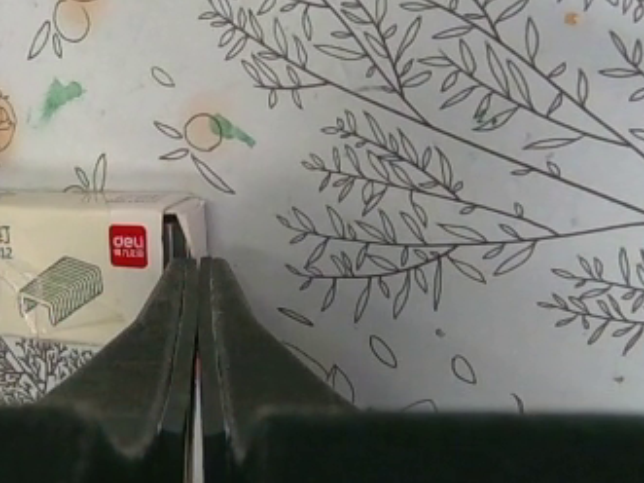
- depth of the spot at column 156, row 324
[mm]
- 106 millimeters or so.
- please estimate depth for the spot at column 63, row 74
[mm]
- 162 millimeters, roughly.
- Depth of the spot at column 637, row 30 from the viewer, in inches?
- It's roughly 5.2 inches from the lens.
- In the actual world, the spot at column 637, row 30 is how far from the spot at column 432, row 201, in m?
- Around 0.044 meters.
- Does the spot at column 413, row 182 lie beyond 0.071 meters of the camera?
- yes
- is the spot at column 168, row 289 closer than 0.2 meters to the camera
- yes
